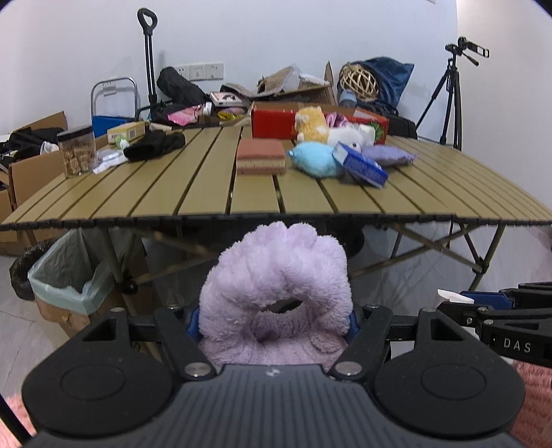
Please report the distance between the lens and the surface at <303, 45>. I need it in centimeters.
Somewhere near 104.9 cm.
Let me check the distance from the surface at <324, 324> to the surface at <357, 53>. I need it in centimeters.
About 144.1 cm apart.
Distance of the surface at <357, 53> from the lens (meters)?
Depth: 1.075 m.
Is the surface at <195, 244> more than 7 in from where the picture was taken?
Yes.
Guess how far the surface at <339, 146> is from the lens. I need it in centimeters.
34.8 cm or so.
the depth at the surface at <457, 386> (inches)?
I'd estimate 1.7 in.
